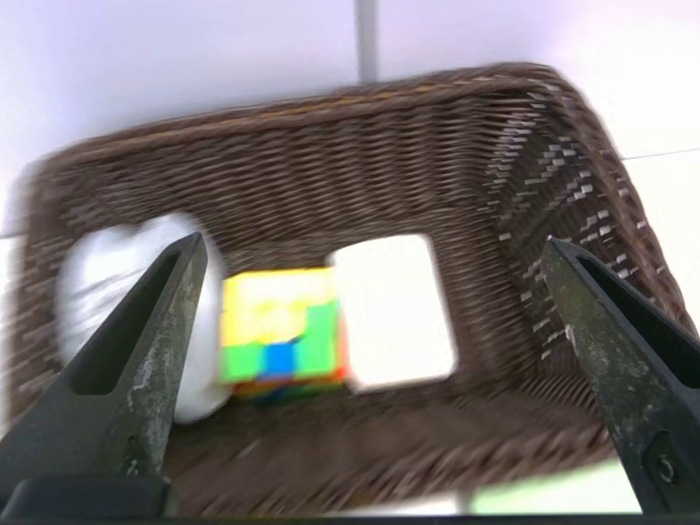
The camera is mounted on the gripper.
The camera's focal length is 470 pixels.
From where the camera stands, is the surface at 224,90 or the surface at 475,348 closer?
the surface at 224,90
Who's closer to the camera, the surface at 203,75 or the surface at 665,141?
the surface at 203,75
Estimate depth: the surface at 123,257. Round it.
22 centimetres
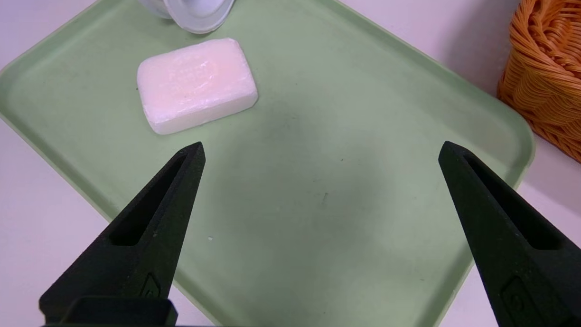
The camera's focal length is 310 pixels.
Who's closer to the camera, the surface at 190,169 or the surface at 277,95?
the surface at 190,169
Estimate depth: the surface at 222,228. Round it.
23 centimetres
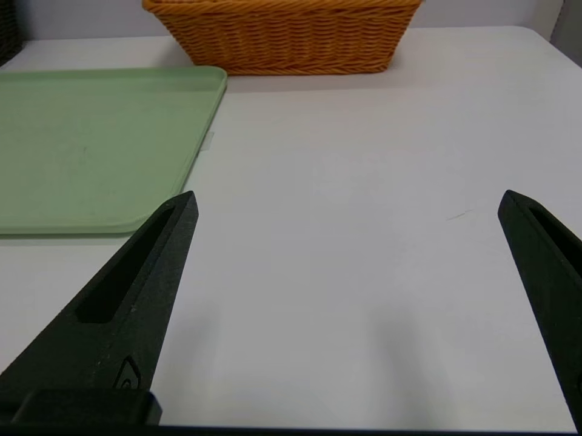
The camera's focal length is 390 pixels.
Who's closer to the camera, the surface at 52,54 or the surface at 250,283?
the surface at 250,283
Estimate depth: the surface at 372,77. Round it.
43 centimetres
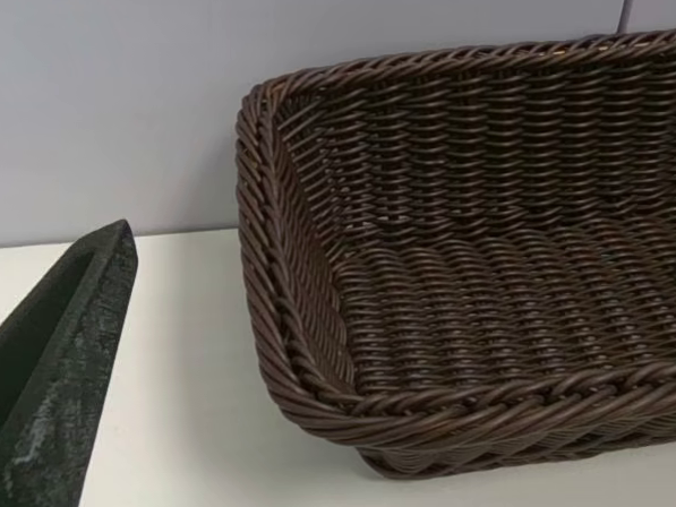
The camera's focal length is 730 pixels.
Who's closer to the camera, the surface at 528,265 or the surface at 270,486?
the surface at 270,486
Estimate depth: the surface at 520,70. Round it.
35 centimetres
